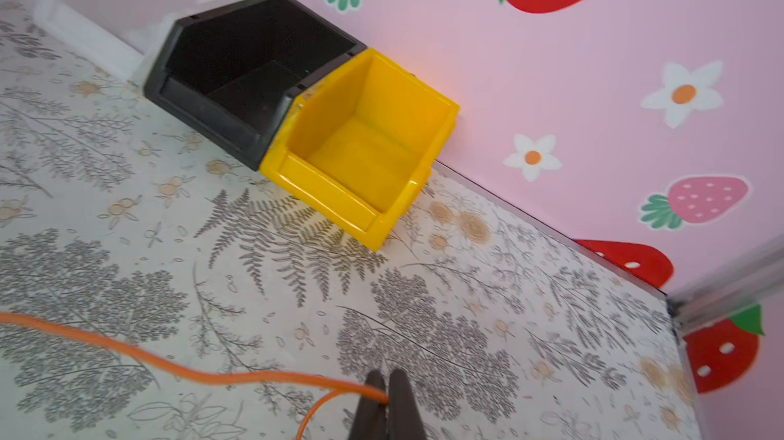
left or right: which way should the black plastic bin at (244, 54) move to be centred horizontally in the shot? right
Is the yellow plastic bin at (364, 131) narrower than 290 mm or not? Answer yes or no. yes
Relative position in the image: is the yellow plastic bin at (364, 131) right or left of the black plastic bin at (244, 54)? right
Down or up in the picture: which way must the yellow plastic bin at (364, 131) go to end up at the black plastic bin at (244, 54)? up
